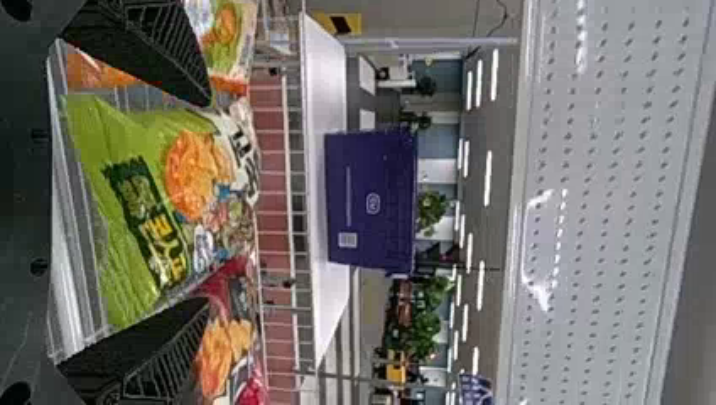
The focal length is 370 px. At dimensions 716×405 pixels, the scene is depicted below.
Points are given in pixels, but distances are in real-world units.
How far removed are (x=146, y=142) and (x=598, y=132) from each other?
43.9 cm

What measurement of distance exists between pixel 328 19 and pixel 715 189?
2316 millimetres

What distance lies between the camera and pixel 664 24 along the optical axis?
14.48 inches

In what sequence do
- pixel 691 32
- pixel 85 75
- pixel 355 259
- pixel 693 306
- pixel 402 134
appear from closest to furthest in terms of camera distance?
pixel 85 75, pixel 691 32, pixel 402 134, pixel 355 259, pixel 693 306

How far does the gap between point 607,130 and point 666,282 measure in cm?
19.4

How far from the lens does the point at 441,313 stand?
984.9 centimetres

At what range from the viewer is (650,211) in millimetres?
407

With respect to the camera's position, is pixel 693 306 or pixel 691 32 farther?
pixel 693 306

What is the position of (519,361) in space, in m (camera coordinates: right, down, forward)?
(0.208, 0.208, 0.468)

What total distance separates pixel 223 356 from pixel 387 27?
202.6cm

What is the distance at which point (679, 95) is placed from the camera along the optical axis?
378mm

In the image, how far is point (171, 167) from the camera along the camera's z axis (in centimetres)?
27.8

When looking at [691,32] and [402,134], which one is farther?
[402,134]

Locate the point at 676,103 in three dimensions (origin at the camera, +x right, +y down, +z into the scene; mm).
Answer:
(335, -103, 382)

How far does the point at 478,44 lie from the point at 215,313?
1.569 metres

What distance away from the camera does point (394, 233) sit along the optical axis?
1.337m

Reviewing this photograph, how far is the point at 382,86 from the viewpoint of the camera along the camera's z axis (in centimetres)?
949.3

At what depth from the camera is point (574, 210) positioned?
419 mm

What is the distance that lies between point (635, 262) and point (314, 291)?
3.399 feet

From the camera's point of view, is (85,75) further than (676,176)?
No

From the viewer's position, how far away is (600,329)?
444 millimetres

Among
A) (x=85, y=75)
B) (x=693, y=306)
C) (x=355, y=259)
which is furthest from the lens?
(x=693, y=306)

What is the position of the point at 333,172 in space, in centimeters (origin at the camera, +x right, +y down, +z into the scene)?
(-9.1, -10.4, 135.9)
